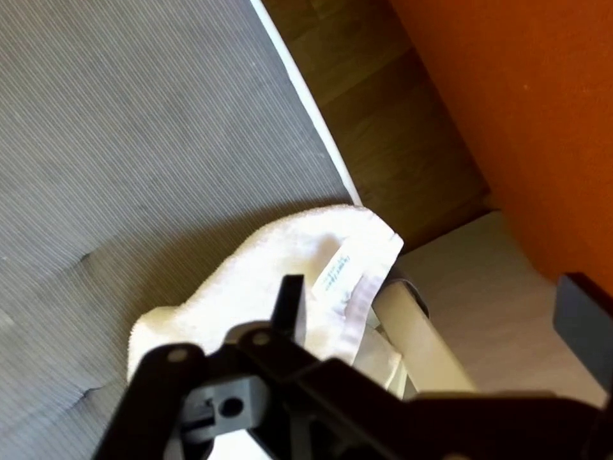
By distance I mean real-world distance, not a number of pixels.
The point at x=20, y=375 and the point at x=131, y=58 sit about 25.6 cm from each other.
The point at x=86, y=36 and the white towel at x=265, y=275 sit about 19.6 cm from each other.
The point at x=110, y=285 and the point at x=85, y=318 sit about 3.3 cm from each other.
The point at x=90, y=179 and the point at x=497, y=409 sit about 32.8 cm from each other.
